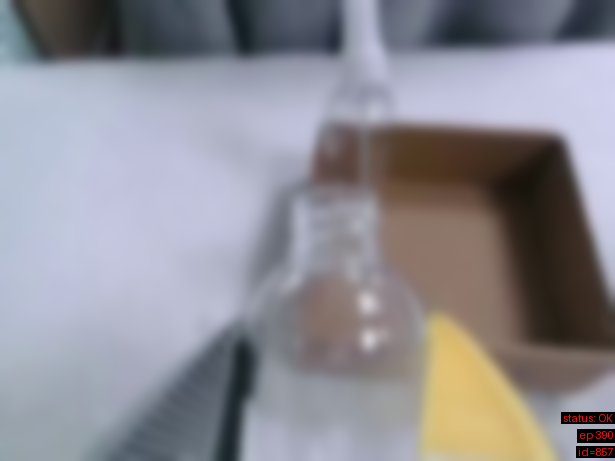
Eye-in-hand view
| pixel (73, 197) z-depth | 0.357 meters |
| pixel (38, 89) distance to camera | 0.438 meters |
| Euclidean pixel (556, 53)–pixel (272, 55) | 0.277 meters |
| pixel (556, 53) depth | 0.469 meters |
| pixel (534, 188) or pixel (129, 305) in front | pixel (129, 305) |
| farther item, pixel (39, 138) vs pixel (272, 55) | pixel (272, 55) |
